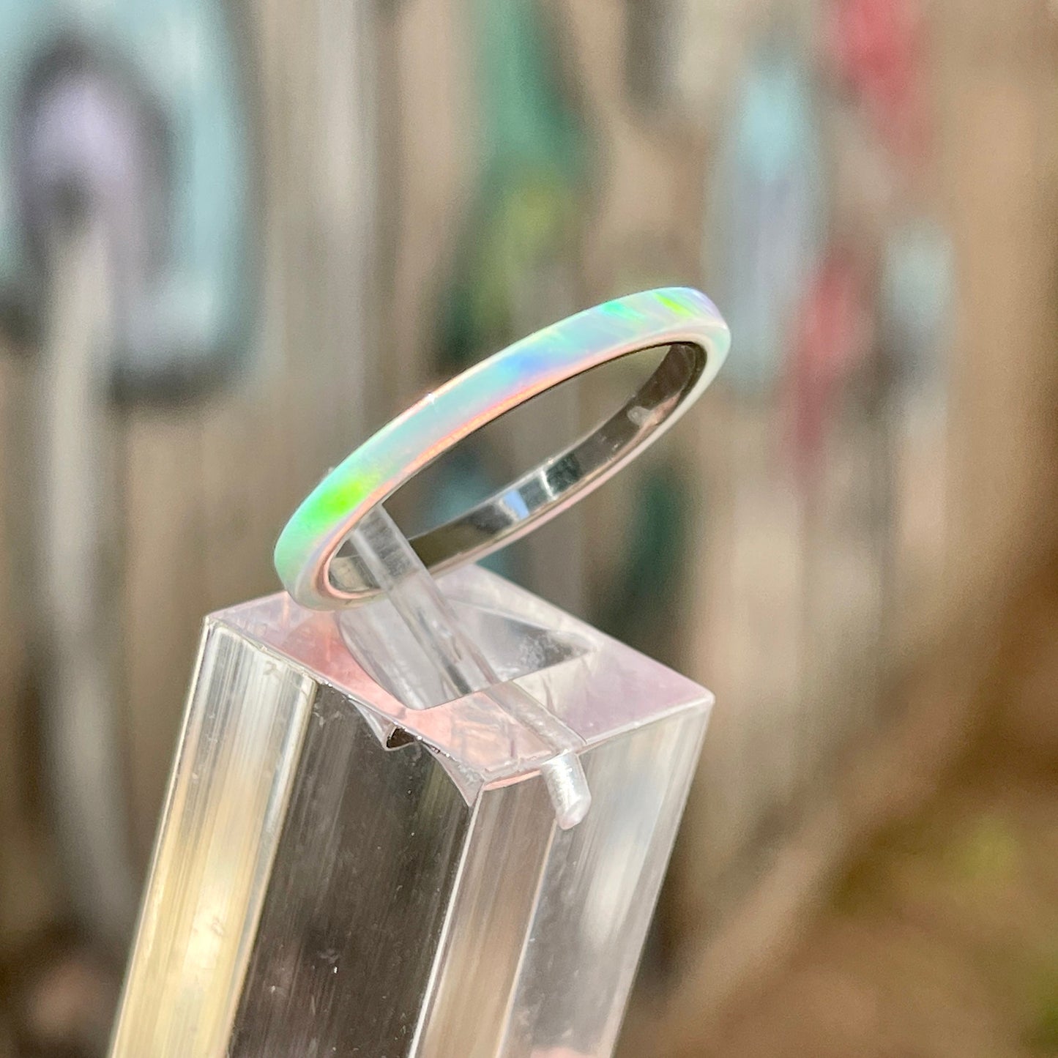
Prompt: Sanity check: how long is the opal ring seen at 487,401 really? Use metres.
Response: 0.021 m.

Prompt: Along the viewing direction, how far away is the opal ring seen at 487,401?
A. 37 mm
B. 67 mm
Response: B. 67 mm

